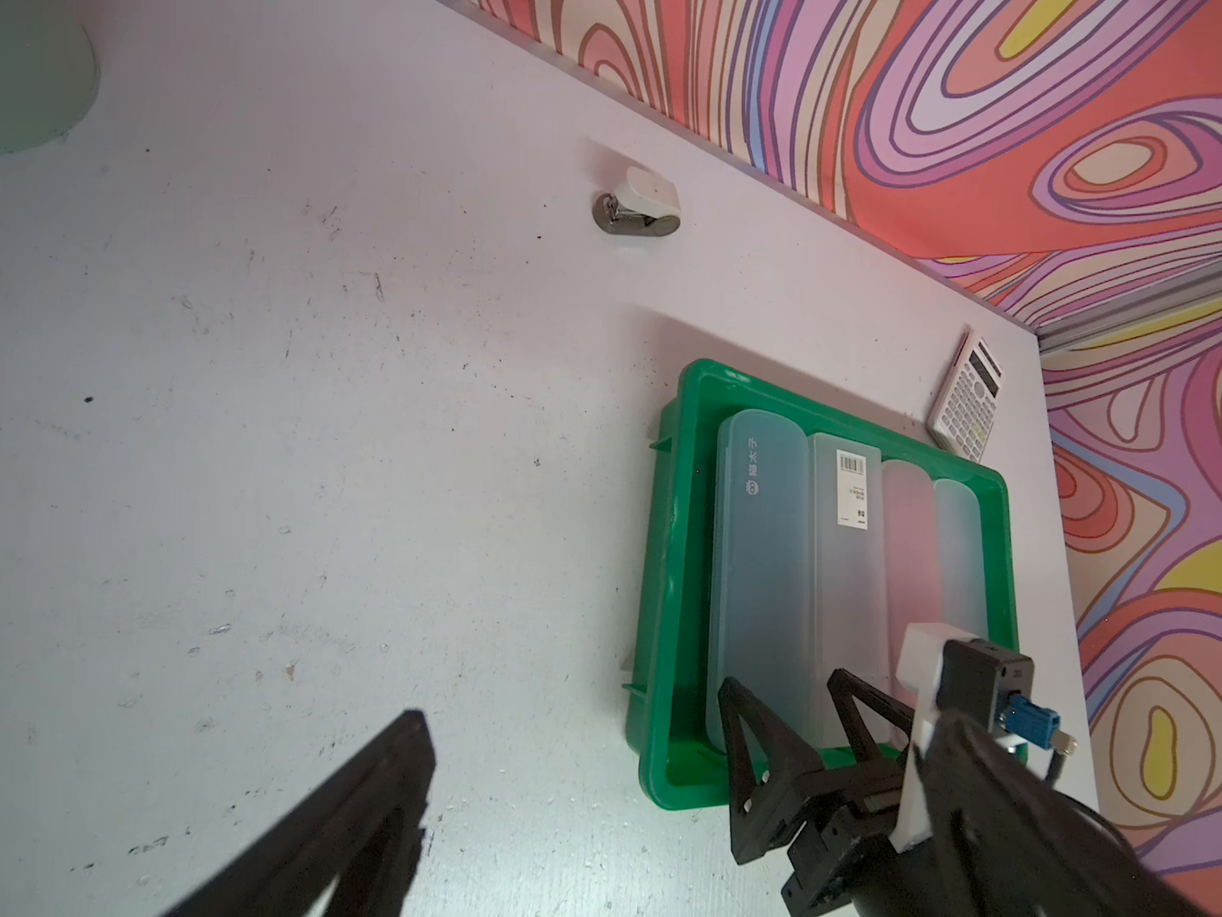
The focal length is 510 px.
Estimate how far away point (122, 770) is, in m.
0.214
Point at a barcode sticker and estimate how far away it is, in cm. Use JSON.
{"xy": [850, 463], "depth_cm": 42.2}
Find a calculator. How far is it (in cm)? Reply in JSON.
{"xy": [961, 418], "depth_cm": 57.5}
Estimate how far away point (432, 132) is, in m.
0.338
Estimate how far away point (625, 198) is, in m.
0.364
